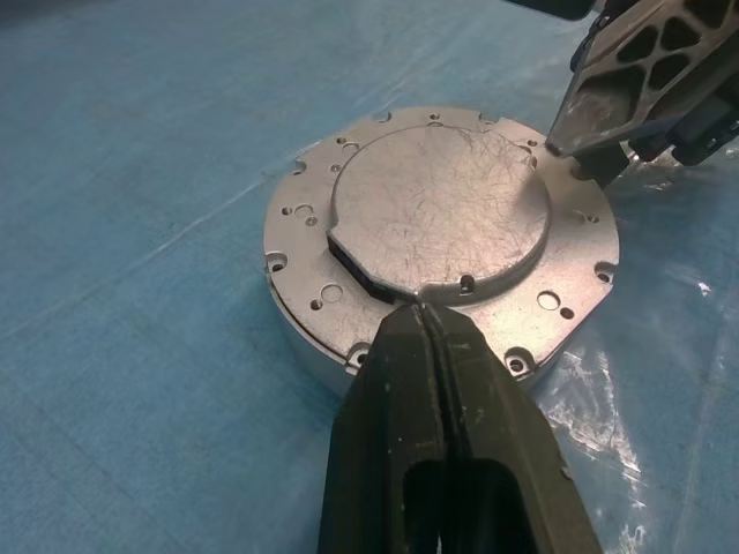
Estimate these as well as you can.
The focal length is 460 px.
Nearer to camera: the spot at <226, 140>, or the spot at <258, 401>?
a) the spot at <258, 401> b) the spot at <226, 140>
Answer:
a
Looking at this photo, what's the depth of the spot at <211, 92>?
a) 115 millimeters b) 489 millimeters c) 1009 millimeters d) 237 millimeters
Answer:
d
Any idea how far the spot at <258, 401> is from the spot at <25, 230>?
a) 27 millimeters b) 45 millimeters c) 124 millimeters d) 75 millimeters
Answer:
c
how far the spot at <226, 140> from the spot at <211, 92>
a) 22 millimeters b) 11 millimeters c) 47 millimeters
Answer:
c
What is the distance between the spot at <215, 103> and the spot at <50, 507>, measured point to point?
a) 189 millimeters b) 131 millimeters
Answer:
a
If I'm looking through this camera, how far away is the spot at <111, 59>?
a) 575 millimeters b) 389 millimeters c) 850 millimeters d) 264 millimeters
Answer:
d
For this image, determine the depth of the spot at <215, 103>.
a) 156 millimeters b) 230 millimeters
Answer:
b
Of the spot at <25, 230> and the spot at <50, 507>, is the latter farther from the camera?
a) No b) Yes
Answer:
a
